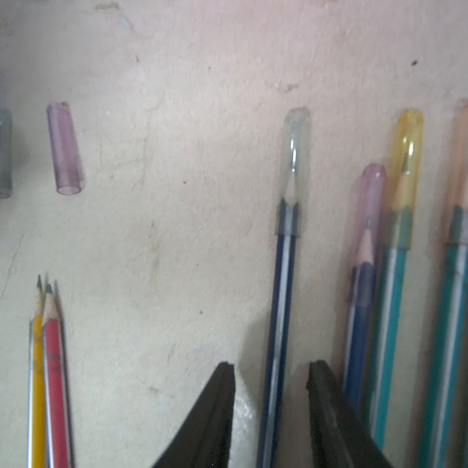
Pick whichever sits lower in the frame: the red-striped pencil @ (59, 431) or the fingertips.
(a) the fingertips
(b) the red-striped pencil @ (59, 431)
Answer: (b) the red-striped pencil @ (59, 431)
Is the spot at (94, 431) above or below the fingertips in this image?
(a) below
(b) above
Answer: (a) below
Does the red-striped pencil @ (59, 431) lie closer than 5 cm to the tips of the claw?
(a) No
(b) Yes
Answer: (a) No
